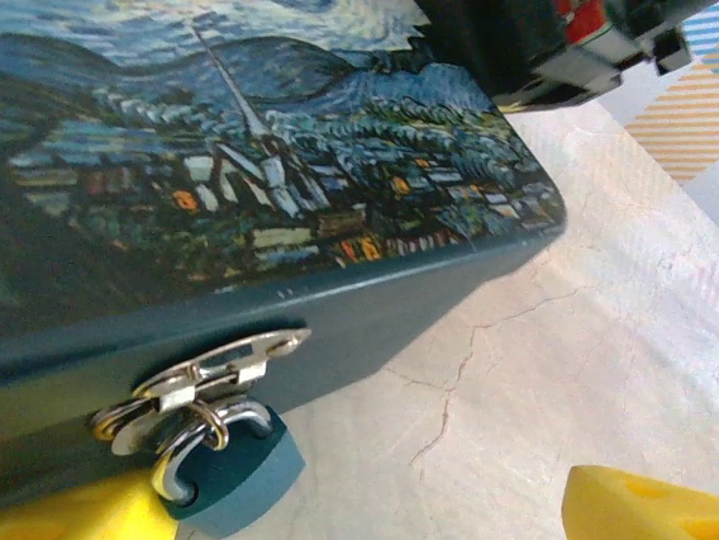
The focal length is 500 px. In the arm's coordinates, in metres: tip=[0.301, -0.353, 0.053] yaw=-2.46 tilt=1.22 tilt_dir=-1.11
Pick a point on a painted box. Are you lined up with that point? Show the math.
Painted box: at (220, 190)
Spot straight below the gripper: (293, 538)
Offset right in the image ≈ -0.045 m
Offset up in the image ≈ 0.020 m
Image right, in the arm's axes = (cos(yaw), sin(yaw)) = (cos(-2.46), sin(-2.46)) = (-0.777, -0.630)
Image up, in the arm's axes = (-sin(yaw), cos(yaw)) = (0.630, -0.777)
Move = offset right · image right + offset up · image up = -0.045 · (-0.777, -0.630) + 0.020 · (0.630, -0.777) = (0.048, 0.013) m
New position = tip + move = (0.301, -0.353) + (0.048, 0.013) = (0.349, -0.340) m
Length of the move = √(0.048² + 0.013²) = 0.050 m
Lined up (within 0.02 m)? 0.050 ≥ 0.02, so no
